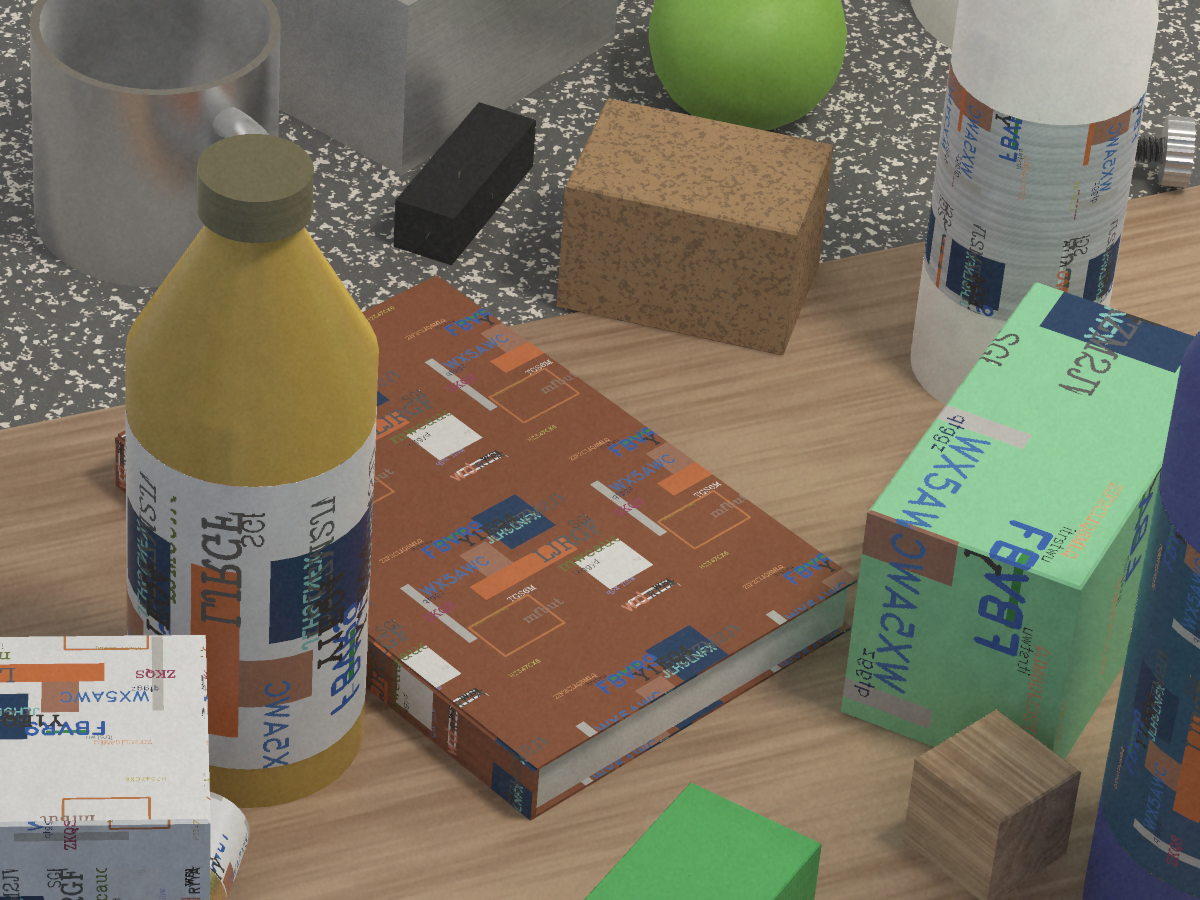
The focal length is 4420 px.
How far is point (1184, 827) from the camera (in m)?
1.165
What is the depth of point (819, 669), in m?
1.297
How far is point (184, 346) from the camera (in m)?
1.151
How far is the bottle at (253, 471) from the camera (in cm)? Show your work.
True size ≈ 6.6 cm
Edge pixels: (126, 471), (373, 471)
Size in the image = 373 − 126 = 247 px
Distance from the camera = focal length × true size / size in the image = 4420 × 6.6 / 247 = 118.1 cm
